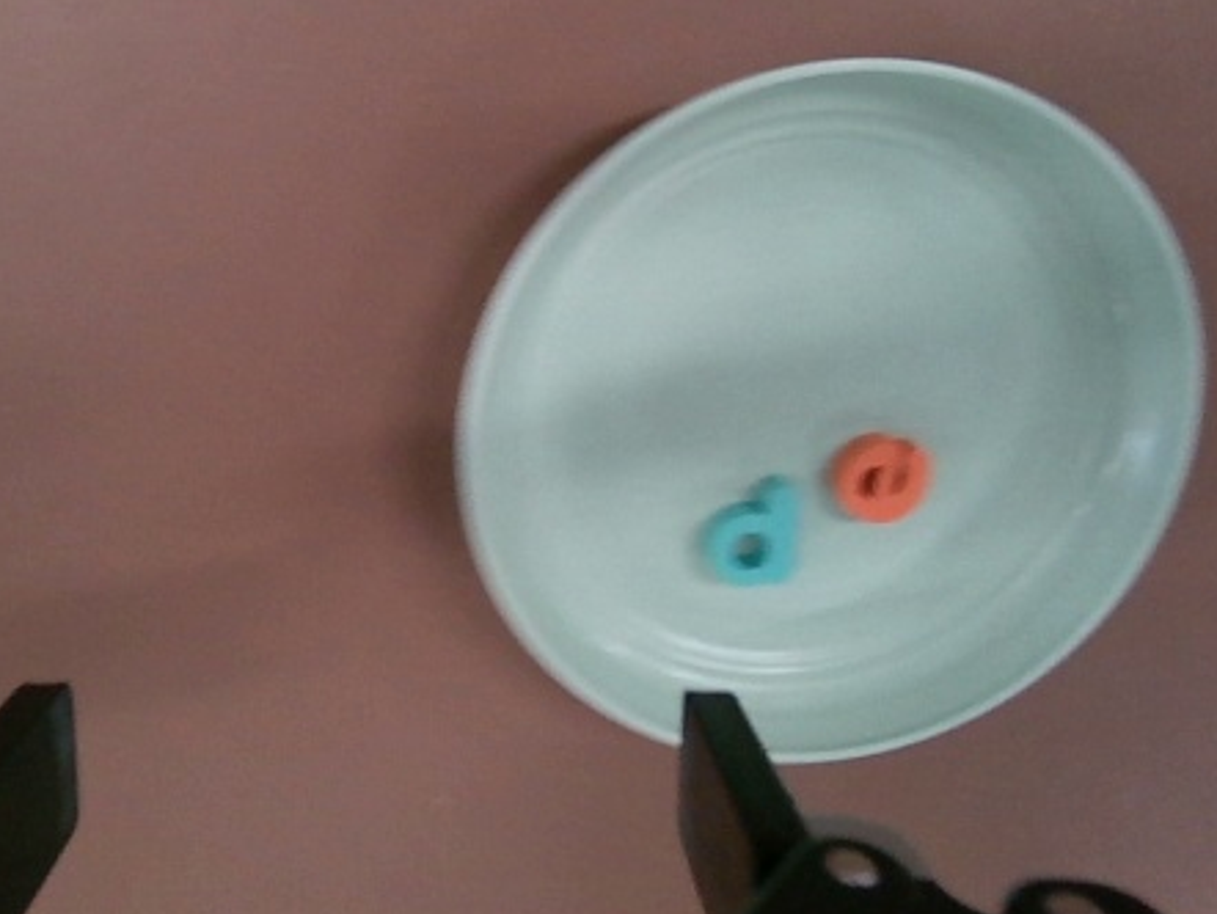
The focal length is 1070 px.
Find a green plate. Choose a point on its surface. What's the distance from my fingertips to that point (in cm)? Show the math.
Where the fingertips would meet: pixel (388, 717), depth ≈ 16.4 cm
Green plate: pixel (945, 216), depth ≈ 28.8 cm
Ahead = object depth - fingertip depth = 28.8 - 16.4 = 12.4 cm
Right of the fingertips ≈ 14.3 cm
Down from the fingertips ≈ -9.0 cm
Straight-line distance = √(ahead² + right² + down²) = √(12.4² + 14.3² + (-9.0)²) = 21.0 cm
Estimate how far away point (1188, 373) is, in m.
0.279
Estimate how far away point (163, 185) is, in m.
0.280
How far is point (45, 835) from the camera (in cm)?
13.9
